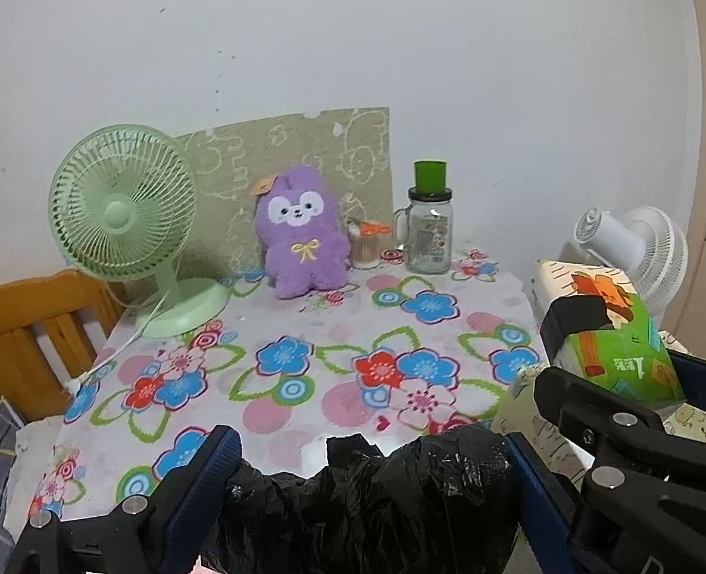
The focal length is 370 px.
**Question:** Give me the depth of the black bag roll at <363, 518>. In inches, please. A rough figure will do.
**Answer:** 3 inches

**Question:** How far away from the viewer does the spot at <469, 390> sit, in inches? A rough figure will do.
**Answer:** 14 inches

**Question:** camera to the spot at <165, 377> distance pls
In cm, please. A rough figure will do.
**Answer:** 42 centimeters

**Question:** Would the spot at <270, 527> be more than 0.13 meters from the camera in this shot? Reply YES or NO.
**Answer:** NO

